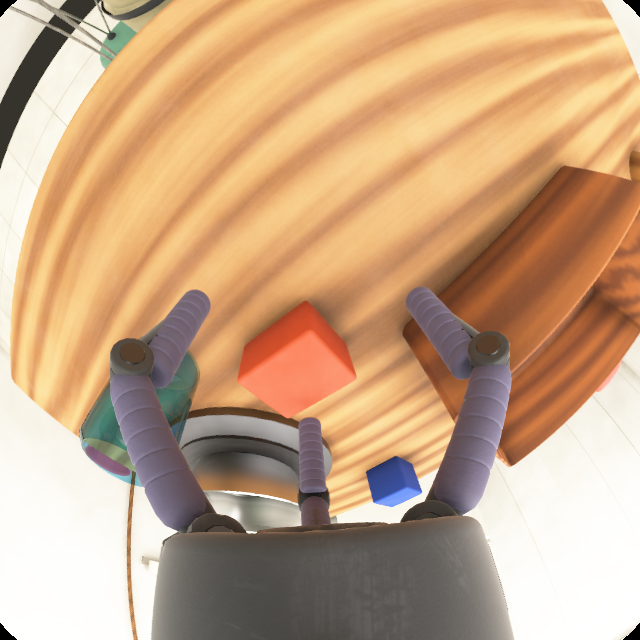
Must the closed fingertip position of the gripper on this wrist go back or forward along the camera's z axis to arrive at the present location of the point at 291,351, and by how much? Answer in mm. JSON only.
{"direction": "forward", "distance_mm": 18}

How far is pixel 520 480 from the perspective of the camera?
122.7 centimetres

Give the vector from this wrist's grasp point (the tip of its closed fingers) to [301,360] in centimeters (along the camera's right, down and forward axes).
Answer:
(-0.5, 0.8, 2.2)

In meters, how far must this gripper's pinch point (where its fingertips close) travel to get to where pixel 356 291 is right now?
0.066

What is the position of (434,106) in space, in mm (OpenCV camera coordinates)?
(71, -133, 116)

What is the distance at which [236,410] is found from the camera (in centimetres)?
21.9

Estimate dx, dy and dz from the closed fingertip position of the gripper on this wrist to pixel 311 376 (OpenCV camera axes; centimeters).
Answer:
(0.0, 1.9, 2.9)

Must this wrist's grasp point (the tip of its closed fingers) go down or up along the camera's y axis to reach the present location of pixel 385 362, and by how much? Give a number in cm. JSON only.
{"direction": "down", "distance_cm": 2.0}

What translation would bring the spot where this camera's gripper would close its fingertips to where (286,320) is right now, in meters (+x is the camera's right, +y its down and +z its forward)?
(-0.016, -0.015, 0.041)

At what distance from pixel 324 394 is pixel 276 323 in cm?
5.7

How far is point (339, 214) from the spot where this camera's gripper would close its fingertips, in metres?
0.083

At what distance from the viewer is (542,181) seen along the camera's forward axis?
0.464 feet

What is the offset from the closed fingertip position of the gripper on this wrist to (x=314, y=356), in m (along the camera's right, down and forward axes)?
(0.002, 0.006, 0.022)

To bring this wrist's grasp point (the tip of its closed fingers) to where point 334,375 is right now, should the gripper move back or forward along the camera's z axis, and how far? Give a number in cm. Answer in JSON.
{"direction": "forward", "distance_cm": 3.1}

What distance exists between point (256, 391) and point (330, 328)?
65mm

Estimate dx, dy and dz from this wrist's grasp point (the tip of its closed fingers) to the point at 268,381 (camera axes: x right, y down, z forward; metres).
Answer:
(-0.026, 0.022, 0.028)

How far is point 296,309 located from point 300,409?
0.068 meters

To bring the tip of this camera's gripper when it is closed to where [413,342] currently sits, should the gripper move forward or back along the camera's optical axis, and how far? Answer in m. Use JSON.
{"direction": "forward", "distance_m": 0.047}

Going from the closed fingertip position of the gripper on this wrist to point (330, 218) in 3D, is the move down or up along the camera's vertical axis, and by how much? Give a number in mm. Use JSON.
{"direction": "up", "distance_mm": 76}

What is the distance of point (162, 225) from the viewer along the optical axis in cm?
13.9
